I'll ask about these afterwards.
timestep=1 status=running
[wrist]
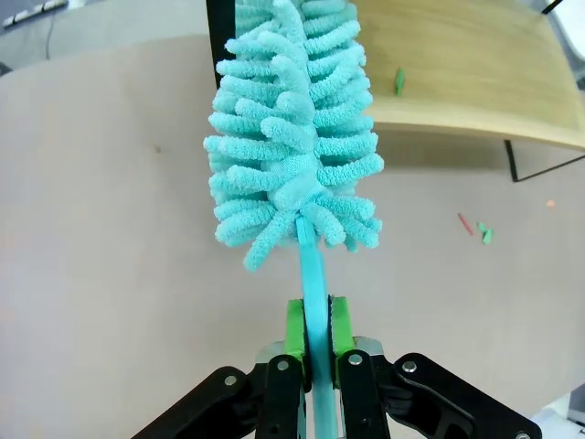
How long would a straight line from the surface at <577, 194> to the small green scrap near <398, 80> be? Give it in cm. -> 50.8 cm
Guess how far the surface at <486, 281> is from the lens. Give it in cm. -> 40.1 cm
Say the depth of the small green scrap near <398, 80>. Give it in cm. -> 22.8 cm
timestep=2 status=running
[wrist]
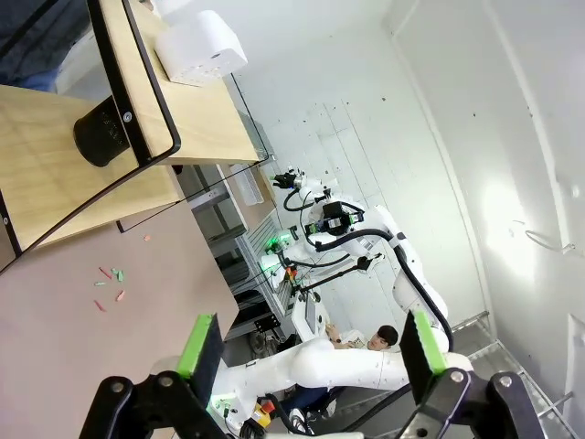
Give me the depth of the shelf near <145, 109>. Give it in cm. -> 21.5 cm
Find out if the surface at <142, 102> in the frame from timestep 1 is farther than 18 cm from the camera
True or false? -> true
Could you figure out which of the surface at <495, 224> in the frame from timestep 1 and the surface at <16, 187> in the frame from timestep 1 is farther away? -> the surface at <495, 224> in the frame from timestep 1
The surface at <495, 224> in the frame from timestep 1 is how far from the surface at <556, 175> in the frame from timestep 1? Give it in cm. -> 19.7 cm
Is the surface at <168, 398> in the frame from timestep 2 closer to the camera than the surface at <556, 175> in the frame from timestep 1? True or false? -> true
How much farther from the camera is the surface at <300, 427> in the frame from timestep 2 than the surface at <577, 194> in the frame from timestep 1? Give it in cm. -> 69.3 cm
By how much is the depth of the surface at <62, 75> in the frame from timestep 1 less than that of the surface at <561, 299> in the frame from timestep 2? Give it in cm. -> 163.3 cm
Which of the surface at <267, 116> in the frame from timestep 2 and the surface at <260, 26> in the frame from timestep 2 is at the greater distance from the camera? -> the surface at <267, 116> in the frame from timestep 2
